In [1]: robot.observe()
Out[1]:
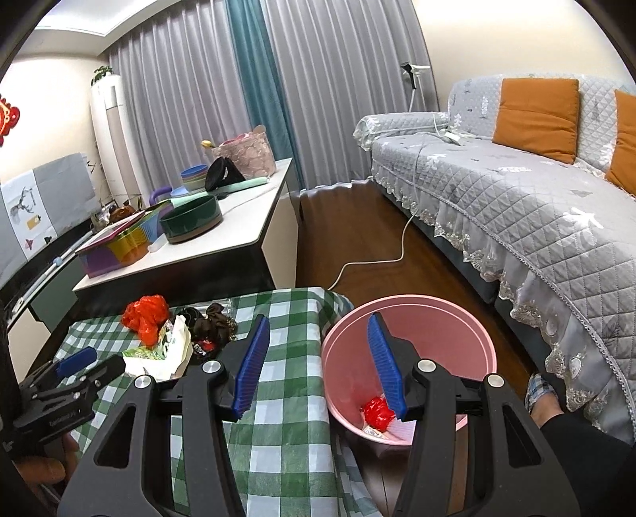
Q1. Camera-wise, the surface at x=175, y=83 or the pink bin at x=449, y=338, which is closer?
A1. pink bin at x=449, y=338

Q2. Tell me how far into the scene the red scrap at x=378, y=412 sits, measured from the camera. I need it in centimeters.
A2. 44.6

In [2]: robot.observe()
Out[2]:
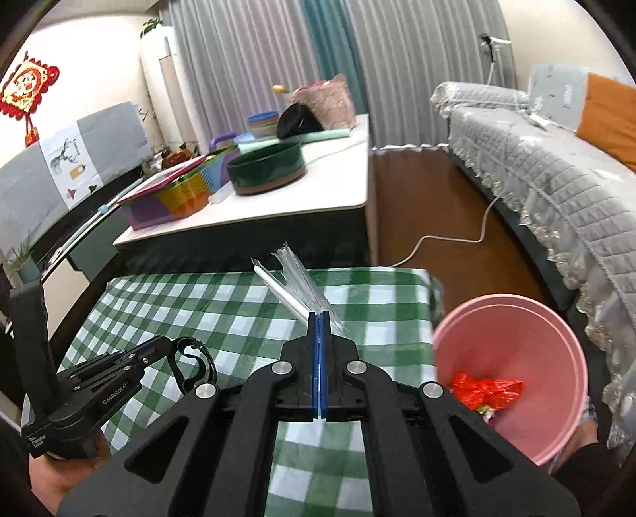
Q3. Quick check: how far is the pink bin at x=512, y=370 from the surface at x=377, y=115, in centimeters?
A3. 204.4

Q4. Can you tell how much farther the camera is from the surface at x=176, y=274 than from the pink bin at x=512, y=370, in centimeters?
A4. 14.5

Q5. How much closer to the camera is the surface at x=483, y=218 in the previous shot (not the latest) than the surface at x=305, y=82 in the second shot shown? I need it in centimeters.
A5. 115.7

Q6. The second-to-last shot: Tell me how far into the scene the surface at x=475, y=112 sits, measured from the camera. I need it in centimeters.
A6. 109.7

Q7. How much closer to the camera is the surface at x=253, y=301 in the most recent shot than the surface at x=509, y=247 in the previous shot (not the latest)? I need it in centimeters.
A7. 8.7

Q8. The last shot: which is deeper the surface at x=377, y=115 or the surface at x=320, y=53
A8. surface at x=377, y=115

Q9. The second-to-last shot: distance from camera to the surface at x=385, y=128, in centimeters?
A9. 145.0

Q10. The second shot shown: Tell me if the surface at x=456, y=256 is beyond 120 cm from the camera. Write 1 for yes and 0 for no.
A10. 0

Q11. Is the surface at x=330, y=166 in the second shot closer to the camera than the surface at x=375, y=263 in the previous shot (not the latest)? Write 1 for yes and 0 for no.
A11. 1

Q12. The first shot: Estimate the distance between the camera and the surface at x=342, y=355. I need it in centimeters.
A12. 37.3

